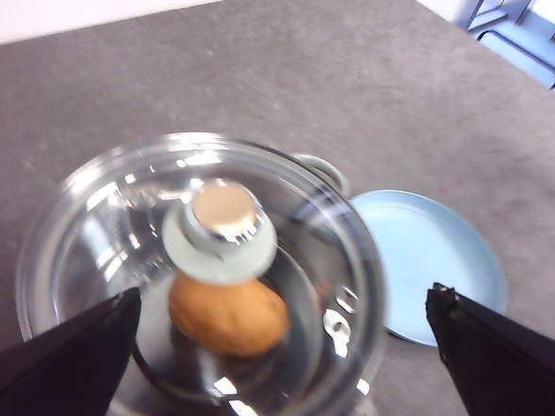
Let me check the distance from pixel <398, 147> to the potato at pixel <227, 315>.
43.0cm

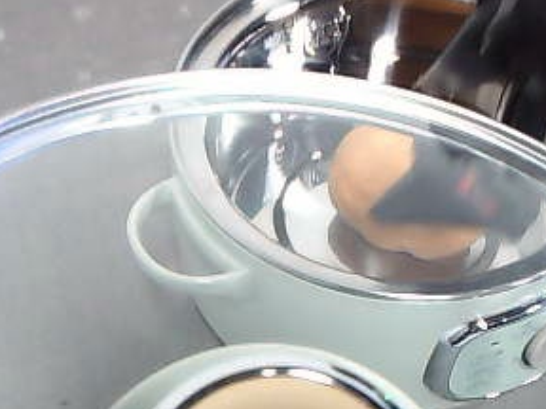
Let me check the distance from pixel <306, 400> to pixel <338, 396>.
0.4cm

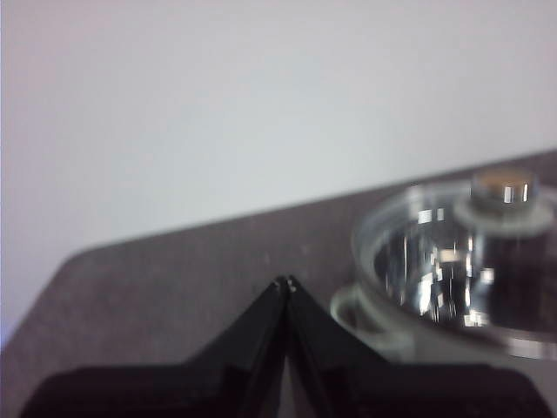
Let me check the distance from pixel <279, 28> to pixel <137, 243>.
48.6cm

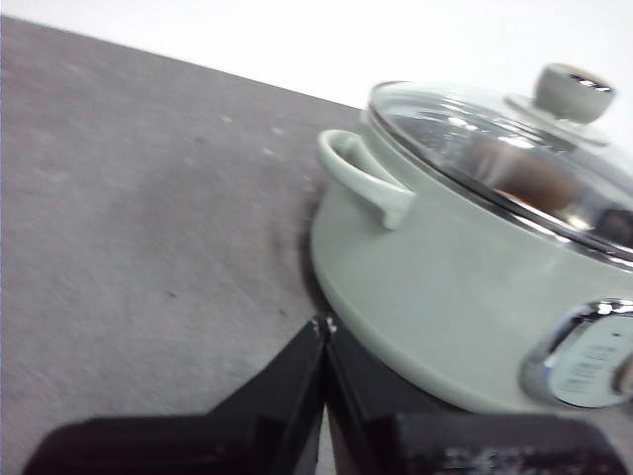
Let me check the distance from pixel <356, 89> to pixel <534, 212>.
63.5cm

